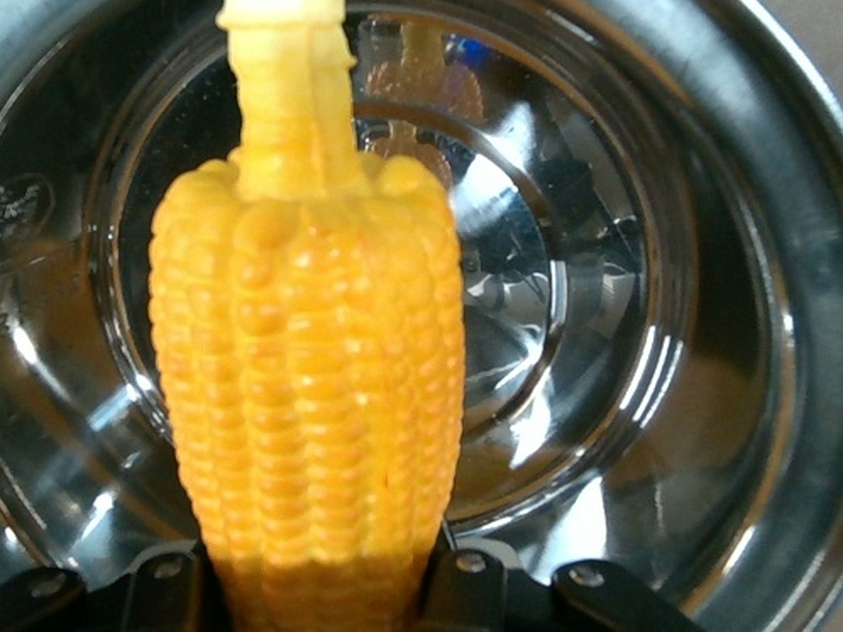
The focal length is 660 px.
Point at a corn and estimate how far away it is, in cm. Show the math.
Pixel: (310, 366)
Edges: (149, 310), (461, 310)
Span in the image = 461 - 149 = 312 px
Physical span: about 5.0 cm
Distance from the camera = focal length * physical span / span in the image = 660 * 5.0 / 312 = 10.6 cm
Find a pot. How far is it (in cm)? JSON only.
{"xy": [715, 282], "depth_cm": 17.9}
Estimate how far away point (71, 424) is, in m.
0.214
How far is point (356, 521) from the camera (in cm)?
10.7
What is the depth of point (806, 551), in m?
0.148
